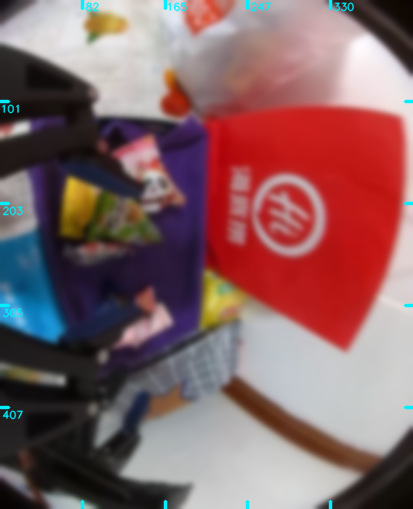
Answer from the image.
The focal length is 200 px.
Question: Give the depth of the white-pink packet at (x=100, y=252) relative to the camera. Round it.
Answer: Depth: 17 centimeters.

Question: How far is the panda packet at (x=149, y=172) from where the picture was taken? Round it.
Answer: The panda packet at (x=149, y=172) sits about 17 centimeters away.

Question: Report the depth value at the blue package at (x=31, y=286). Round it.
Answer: Approximately 13 centimeters.

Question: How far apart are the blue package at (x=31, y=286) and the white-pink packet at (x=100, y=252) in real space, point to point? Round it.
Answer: Roughly 8 centimeters.

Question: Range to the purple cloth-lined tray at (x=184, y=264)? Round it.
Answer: Close to 31 centimeters.

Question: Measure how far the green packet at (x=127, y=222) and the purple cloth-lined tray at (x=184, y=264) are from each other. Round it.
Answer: My estimate is 15 centimeters.

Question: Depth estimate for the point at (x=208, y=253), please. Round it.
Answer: Its depth is about 29 centimeters.

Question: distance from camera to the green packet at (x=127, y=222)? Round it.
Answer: Its depth is about 18 centimeters.

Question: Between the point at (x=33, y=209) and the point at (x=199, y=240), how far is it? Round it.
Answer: It comes to 22 centimeters.

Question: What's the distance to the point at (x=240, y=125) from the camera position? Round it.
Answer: It's roughly 19 centimeters from the lens.

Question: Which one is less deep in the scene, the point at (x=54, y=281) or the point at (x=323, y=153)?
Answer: It looks like the point at (x=323, y=153) is nearer.

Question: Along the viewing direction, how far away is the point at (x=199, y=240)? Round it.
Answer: Around 28 centimeters.

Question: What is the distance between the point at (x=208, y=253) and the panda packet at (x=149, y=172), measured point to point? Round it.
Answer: Estimated: 16 centimeters.

